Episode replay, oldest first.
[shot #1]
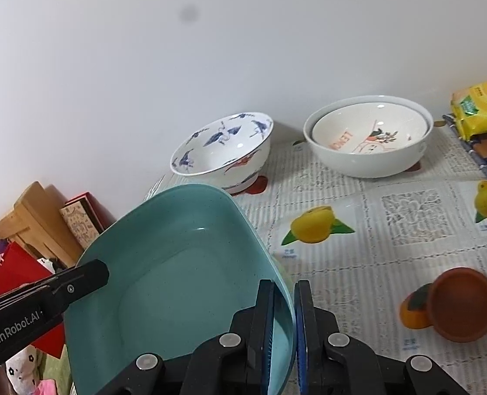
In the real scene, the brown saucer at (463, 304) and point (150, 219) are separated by 0.265 metres, point to point.
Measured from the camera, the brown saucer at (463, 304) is 0.162 metres away.
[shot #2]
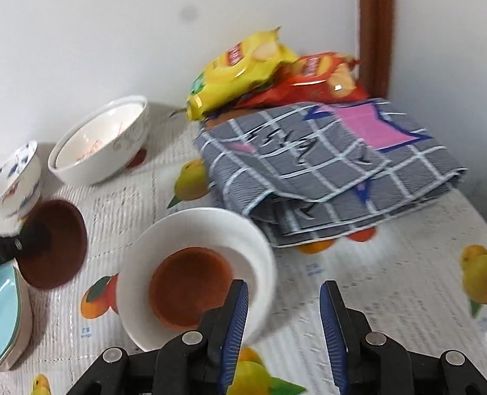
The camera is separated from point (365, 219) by 0.235 metres.
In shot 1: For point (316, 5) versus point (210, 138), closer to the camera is point (316, 5).
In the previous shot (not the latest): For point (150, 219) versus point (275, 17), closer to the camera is point (150, 219).
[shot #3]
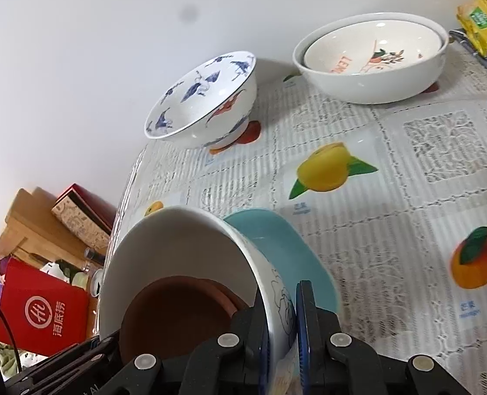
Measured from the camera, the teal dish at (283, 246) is 0.176 metres away.
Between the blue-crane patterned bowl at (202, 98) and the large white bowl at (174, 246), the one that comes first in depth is the large white bowl.
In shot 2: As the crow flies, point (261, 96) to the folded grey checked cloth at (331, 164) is 0.183 metres.
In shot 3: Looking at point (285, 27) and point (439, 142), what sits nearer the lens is point (439, 142).
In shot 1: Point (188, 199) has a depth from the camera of 0.168 metres.
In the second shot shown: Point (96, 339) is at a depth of 0.214 metres.
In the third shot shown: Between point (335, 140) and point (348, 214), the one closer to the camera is point (348, 214).
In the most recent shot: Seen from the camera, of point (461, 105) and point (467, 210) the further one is point (461, 105).
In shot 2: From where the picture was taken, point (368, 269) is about 0.211 metres away.
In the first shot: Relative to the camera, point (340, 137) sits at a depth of 0.425 metres.
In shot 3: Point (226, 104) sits 0.289 metres from the camera.
